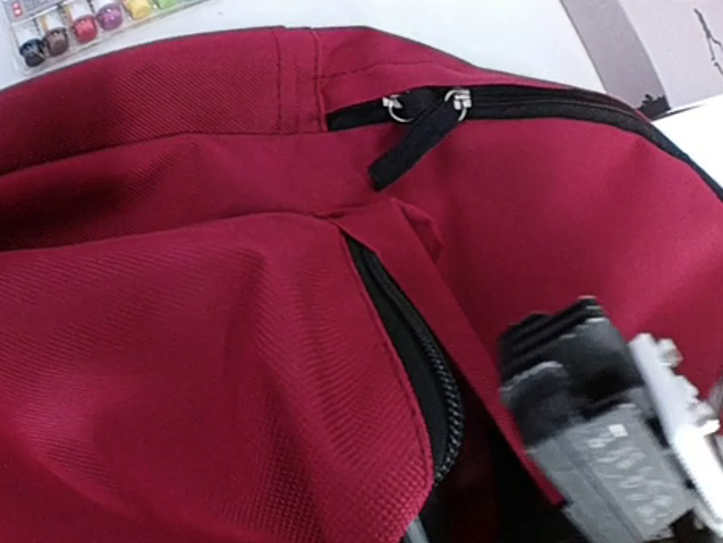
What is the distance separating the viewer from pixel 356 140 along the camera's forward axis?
0.615 ft

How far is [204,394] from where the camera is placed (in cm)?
13.6

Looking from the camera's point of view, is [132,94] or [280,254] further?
[132,94]

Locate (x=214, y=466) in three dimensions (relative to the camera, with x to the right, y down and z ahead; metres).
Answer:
(-0.040, 0.053, 0.137)

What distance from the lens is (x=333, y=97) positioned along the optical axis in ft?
0.616

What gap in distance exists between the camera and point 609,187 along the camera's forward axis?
0.637ft

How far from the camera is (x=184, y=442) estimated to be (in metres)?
0.138

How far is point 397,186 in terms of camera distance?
194mm

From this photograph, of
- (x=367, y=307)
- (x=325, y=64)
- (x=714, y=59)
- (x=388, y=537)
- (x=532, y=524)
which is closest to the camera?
(x=388, y=537)

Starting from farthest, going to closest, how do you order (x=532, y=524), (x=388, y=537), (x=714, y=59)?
(x=714, y=59)
(x=532, y=524)
(x=388, y=537)

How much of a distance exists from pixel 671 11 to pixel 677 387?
282 mm

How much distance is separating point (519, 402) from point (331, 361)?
4.5 centimetres

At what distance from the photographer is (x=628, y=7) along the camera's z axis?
0.246 metres

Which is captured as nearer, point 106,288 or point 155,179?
point 106,288

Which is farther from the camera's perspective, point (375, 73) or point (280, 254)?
point (375, 73)

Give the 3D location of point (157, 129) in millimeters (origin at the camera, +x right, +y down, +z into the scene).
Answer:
(-67, -47, 164)

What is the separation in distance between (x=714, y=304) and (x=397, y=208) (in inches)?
5.49

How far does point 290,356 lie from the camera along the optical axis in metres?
0.120

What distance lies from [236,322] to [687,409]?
4.04 inches

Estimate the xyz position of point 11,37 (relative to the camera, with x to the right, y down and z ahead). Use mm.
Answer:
(-147, -99, 179)

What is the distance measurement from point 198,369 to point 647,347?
0.107 m

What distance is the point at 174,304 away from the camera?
0.134 m
